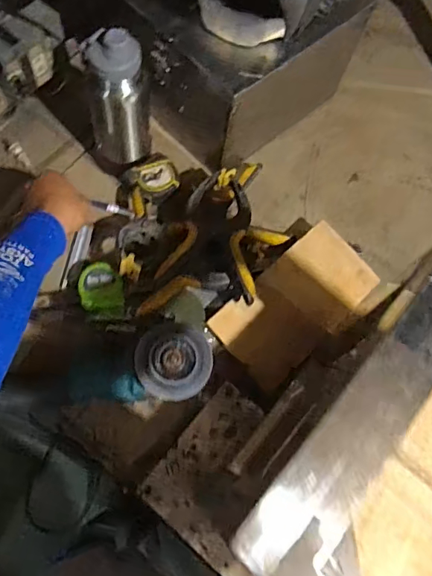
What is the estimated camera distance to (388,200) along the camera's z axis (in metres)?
0.830

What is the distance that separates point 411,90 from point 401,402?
74.9 centimetres

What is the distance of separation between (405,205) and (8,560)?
4.124 ft

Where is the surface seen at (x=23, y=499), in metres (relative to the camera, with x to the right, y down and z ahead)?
(-0.516, 0.562, 1.285)

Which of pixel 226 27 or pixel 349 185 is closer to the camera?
pixel 226 27

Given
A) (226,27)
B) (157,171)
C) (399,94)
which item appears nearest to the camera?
(226,27)

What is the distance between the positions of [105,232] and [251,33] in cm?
36.7

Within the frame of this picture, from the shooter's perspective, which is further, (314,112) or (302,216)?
(314,112)

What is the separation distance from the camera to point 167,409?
0.684m

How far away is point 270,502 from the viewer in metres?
0.286

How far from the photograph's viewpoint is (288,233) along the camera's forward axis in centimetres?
79.7

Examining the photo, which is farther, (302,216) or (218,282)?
(302,216)

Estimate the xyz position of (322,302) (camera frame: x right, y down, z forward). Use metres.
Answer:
(0.155, 0.020, 0.720)

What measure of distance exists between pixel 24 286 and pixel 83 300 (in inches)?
8.82

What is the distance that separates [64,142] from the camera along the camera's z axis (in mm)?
820

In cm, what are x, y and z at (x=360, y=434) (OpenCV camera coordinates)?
(9.1, 9.2, 31.9)

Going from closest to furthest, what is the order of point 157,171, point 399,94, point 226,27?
point 226,27, point 157,171, point 399,94

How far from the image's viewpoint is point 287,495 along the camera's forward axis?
0.950ft

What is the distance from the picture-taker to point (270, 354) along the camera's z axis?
0.710 metres

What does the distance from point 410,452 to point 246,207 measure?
0.394 meters

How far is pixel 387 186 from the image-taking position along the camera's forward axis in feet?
2.755

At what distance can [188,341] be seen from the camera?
62.3cm

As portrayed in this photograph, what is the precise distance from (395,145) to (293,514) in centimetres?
74.8
